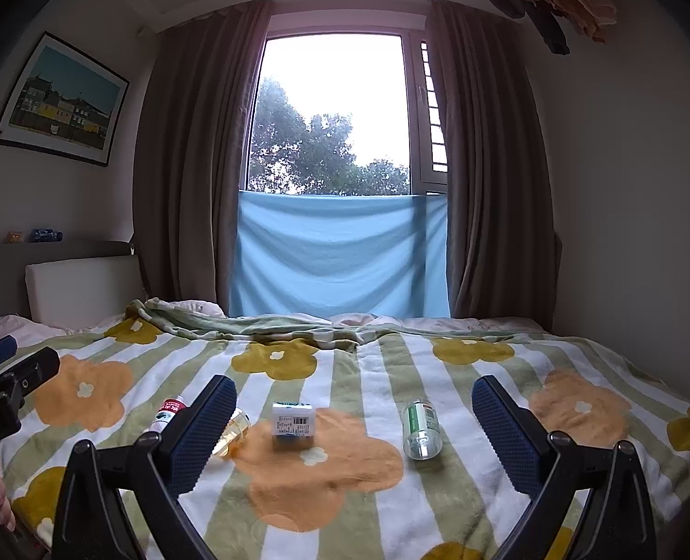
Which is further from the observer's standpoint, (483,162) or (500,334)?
(483,162)

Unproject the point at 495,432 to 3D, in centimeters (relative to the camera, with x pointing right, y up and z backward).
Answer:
(5.7, -5.7, -8.3)

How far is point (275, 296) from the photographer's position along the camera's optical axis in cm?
137.1

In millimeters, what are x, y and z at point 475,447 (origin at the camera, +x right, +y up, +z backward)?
(218, -277, -370)

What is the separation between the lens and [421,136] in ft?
4.273

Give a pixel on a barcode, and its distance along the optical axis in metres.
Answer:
(293, 419), 0.423 metres

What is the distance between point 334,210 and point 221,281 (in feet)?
2.101

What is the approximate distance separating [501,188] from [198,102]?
1.510 m

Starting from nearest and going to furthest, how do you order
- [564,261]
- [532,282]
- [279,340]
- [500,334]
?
[279,340] < [500,334] < [564,261] < [532,282]

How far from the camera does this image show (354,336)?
0.871 m

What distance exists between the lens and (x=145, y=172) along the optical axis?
1090mm

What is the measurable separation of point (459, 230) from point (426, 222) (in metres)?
0.205

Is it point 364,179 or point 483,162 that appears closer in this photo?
point 483,162

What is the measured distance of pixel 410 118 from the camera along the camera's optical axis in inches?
50.93

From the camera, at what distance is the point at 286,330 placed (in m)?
0.885

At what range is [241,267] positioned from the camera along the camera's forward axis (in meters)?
1.353

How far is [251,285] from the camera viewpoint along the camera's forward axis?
1370 millimetres

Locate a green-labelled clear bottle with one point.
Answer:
(422, 428)

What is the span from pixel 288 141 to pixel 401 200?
0.661 metres
